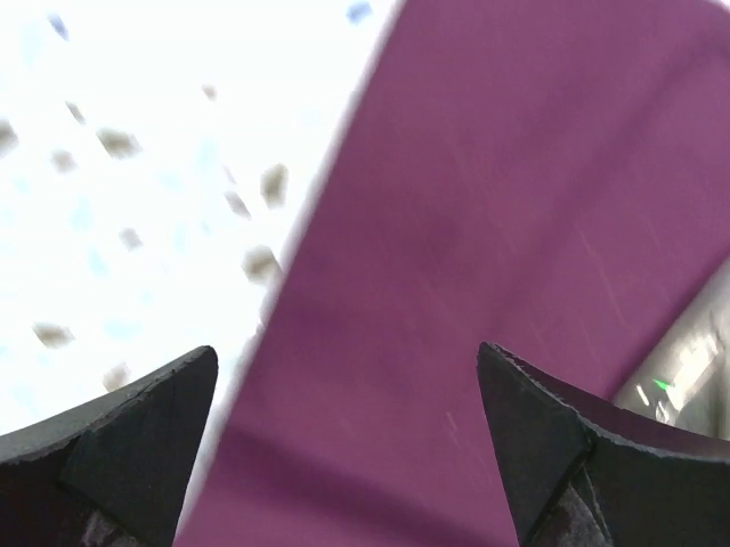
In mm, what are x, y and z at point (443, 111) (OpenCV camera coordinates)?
(36, -84, 225)

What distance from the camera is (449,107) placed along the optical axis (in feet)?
0.738

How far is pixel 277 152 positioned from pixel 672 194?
21.3cm

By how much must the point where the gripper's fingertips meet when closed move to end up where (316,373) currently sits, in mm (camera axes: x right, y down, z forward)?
(-23, 29, 97)

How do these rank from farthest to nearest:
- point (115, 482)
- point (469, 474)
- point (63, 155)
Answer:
point (469, 474), point (63, 155), point (115, 482)

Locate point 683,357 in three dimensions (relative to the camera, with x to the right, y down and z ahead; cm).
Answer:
(18.2, 4.7, 25.7)

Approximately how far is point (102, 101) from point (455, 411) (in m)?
0.246

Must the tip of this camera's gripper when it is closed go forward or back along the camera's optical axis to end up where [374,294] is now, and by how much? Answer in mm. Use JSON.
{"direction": "forward", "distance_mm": 92}

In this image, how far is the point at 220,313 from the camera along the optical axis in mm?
237

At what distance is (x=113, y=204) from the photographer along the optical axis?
0.734ft

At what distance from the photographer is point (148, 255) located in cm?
22.9

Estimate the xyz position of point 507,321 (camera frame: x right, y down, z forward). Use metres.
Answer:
(0.075, 0.025, 0.247)

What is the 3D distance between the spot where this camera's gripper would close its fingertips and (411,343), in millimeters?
103

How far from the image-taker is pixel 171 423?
112 millimetres

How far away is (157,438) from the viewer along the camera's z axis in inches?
4.12

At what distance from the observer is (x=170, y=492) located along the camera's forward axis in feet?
0.365

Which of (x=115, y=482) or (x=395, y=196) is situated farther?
(x=395, y=196)

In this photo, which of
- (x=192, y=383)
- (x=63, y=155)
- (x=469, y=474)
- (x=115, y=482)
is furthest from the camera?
(x=469, y=474)

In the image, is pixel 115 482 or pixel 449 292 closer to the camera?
pixel 115 482

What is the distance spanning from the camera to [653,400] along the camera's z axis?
10.26 inches

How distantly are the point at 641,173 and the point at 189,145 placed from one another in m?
0.237

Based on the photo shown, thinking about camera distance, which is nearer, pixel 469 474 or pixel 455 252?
pixel 455 252

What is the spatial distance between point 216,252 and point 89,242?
0.211ft

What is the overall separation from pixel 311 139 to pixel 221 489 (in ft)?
0.663

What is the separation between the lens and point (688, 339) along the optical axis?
255mm

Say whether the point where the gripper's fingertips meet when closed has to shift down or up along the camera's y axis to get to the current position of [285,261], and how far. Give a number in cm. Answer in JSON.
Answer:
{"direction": "up", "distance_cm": 3.3}

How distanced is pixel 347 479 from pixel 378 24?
24.6 cm
